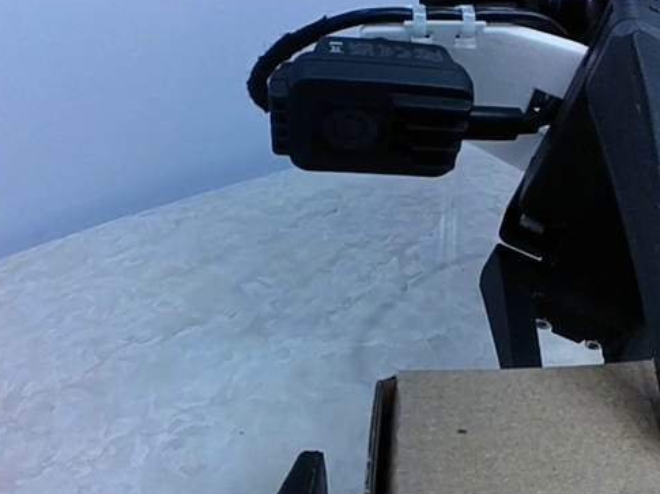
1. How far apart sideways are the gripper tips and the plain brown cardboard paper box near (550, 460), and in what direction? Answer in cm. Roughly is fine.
3 right
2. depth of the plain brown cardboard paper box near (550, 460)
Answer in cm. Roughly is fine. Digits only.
6
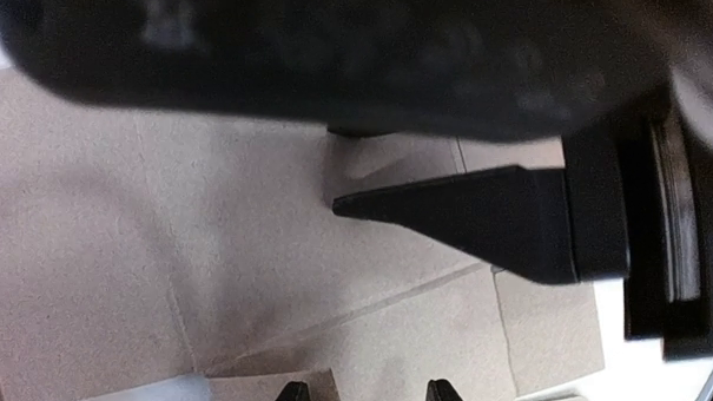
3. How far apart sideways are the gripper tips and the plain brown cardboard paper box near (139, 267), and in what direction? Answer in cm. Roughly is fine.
6 left
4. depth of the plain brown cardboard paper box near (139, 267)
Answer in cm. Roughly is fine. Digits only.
10
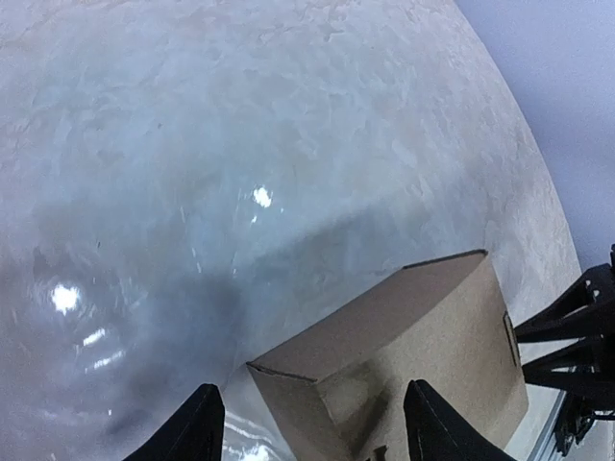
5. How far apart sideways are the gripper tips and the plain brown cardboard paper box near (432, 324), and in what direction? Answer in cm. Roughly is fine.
5 right
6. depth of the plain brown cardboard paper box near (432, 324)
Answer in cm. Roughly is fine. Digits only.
12
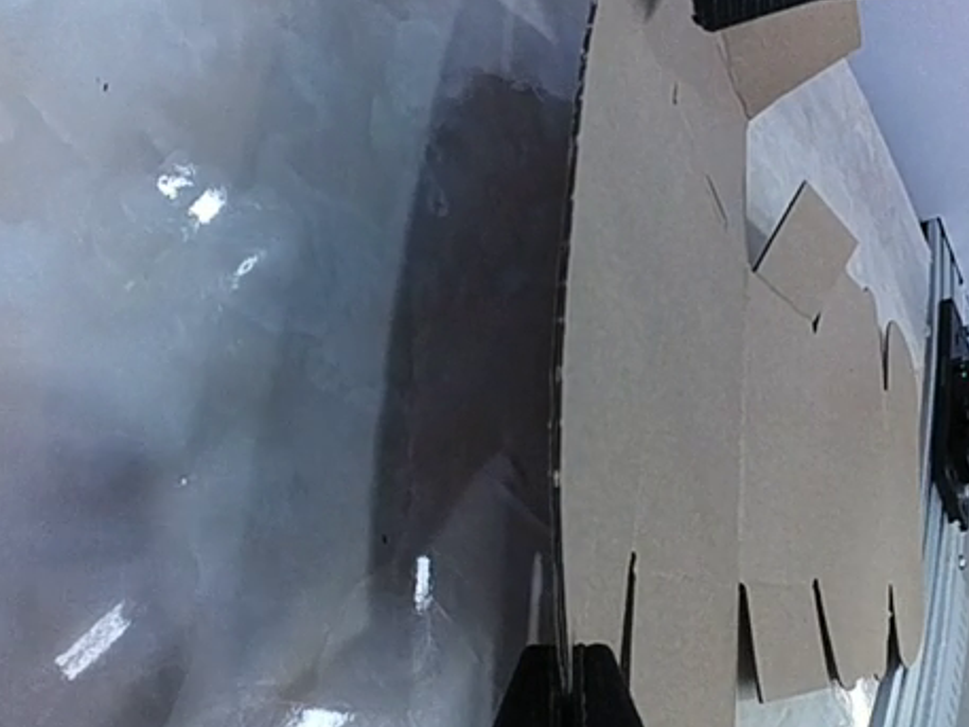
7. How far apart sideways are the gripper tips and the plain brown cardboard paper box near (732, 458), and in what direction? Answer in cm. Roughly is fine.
6 right
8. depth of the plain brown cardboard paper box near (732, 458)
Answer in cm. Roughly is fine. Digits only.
23
